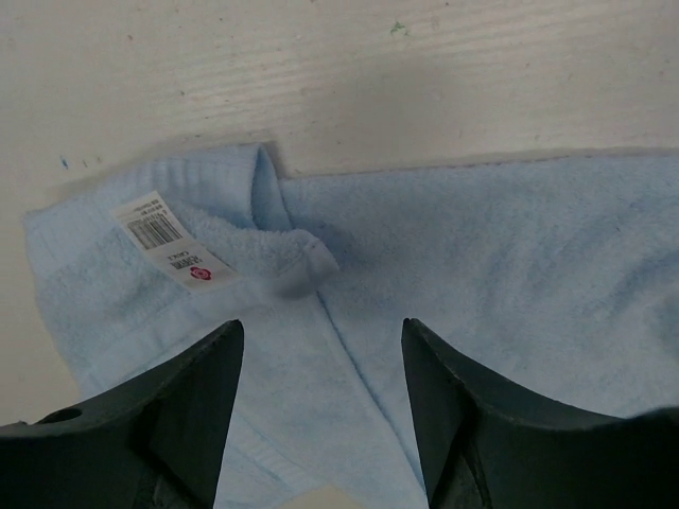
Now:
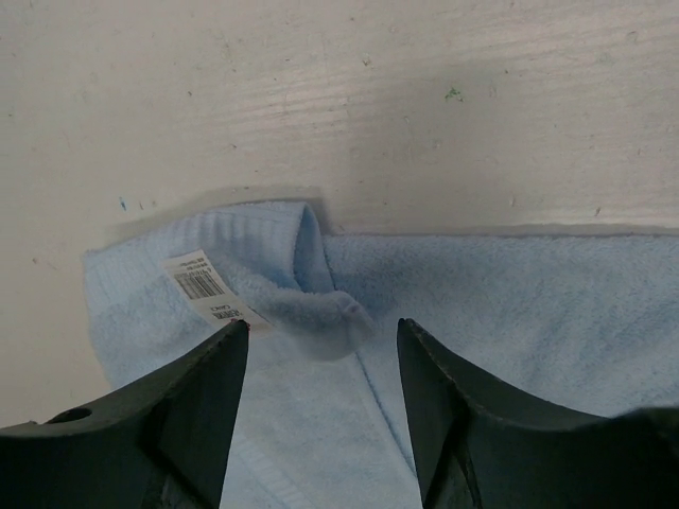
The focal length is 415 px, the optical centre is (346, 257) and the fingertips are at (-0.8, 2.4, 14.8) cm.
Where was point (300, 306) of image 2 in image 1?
[260, 245]
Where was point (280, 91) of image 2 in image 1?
[227, 32]
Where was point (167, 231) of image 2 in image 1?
[116, 180]
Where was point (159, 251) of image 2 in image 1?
[109, 202]
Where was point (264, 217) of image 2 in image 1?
[218, 161]
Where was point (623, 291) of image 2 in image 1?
[562, 210]
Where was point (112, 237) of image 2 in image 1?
[54, 198]
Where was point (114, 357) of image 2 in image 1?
[66, 326]
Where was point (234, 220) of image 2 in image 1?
[188, 165]
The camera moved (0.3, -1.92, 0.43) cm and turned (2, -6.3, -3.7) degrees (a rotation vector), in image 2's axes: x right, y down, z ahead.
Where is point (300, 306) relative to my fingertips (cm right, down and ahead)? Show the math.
In image 1: (260, 245)
Lens distortion: small
Corrected for the turn = (260, 245) rotated by (-2, 6.3, 3.7) degrees = (307, 256)
Shift in y = 256 - 306 = -50 px
Pixels from centre = 256 - 257 = -1 px
Depth = (focal length * move down - pixels from centre * move ahead) / shift = (415 * (-1.92) - (-1) * 0.43) / (-50) = (-796.8 - (-0.43)) / (-50) = -796.37 / (-50) = 15.9 cm
Right of the camera = (x - centre x) * depth / focal length = (300 - 346) * 15.9 / 415 = -1.8 cm
Down from the camera = (y - centre y) * depth / focal length = (306 - 257) * 15.9 / 415 = 1.9 cm
From the fingertips = (right, down, depth) - fingertips = (-1.8, 1.9, 15.9) - (-0.8, 2.4, 14.8) = (-1.0, -0.5, 1.1) cm
Would closing now pinch that exact spot? maybe
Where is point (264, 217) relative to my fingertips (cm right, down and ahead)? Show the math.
In image 1: (218, 161)
Lens distortion: small
Corrected for the turn = (218, 161) rotated by (-2, 6.3, 3.7) degrees = (273, 172)
Shift in y = 172 - 217 = -45 px
Pixels from centre = 172 - 257 = -85 px
Depth = (focal length * move down - pixels from centre * move ahead) / shift = (415 * (-1.92) - (-85) * 0.43) / (-45) = (-796.8 - (-36.55)) / (-45) = -760.25 / (-45) = 16.9 cm
Right of the camera = (x - centre x) * depth / focal length = (264 - 346) * 16.9 / 415 = -3.3 cm
Down from the camera = (y - centre y) * depth / focal length = (217 - 257) * 16.9 / 415 = -1.6 cm
From the fingertips = (right, down, depth) - fingertips = (-3.3, -1.6, 16.9) - (-0.8, 2.4, 14.8) = (-2.5, -4.0, 2.1) cm
Would closing now pinch that exact spot? no
